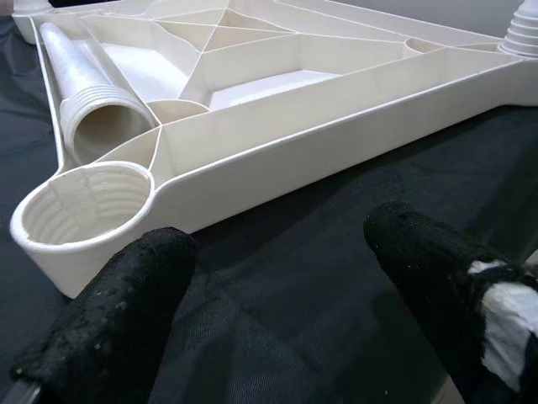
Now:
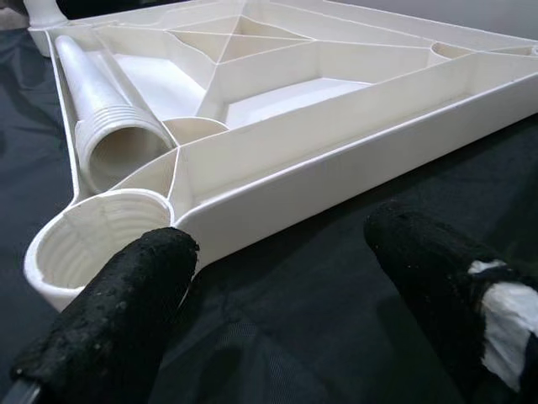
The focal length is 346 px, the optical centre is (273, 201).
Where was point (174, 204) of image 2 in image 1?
[155, 174]
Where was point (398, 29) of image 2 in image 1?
[376, 25]
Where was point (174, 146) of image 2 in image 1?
[157, 125]
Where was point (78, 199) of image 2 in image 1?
[63, 170]
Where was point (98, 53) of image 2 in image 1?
[84, 41]
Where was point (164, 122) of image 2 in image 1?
[147, 104]
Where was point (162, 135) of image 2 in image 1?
[145, 115]
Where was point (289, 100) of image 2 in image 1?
[271, 90]
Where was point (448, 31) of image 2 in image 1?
[422, 27]
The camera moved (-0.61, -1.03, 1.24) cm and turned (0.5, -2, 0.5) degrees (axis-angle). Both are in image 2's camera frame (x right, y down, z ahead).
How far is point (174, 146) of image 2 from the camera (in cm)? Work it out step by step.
Match in image 1: (157, 125)
Lens distortion: small
Corrected for the turn = (157, 125) rotated by (-0.5, 2, -0.5) degrees = (170, 130)
Shift in y = 130 - 146 = -16 px
Pixels from centre = 130 - 201 = -71 px
Depth = (focal length × move down - pixels from centre × move ahead) / shift = (346 × (-1.03) - (-71) × 1.24) / (-16) = (-356.38 - (-88.04)) / (-16) = -268.34 / (-16) = 16.8 cm
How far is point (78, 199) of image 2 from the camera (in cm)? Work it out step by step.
Match in image 1: (63, 170)
Lens distortion: small
Corrected for the turn = (63, 170) rotated by (-0.5, 2, -0.5) degrees = (79, 175)
Shift in y = 175 - 199 = -24 px
Pixels from centre = 175 - 201 = -26 px
Depth = (focal length × move down - pixels from centre × move ahead) / shift = (346 × (-1.03) - (-26) × 1.24) / (-24) = (-356.38 - (-32.24)) / (-24) = -324.14 / (-24) = 13.5 cm
